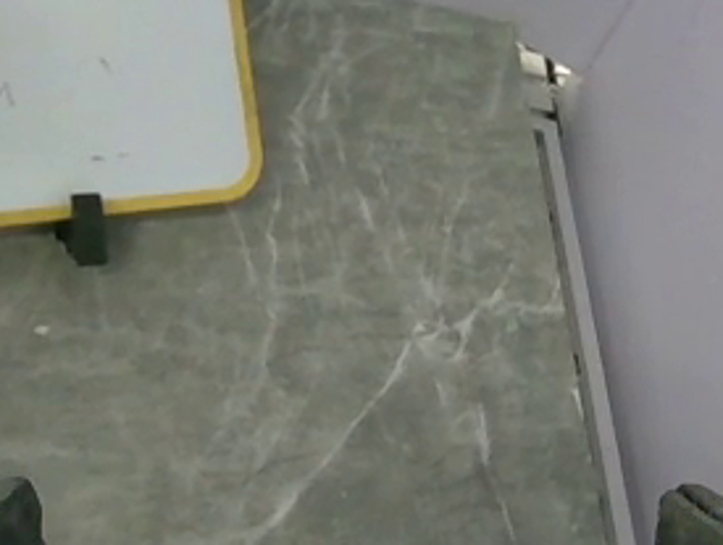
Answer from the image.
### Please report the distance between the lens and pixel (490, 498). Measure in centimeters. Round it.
Around 47 centimeters

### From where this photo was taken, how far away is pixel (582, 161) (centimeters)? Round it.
Around 67 centimeters

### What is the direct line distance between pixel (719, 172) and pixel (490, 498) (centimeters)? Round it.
Around 20 centimeters

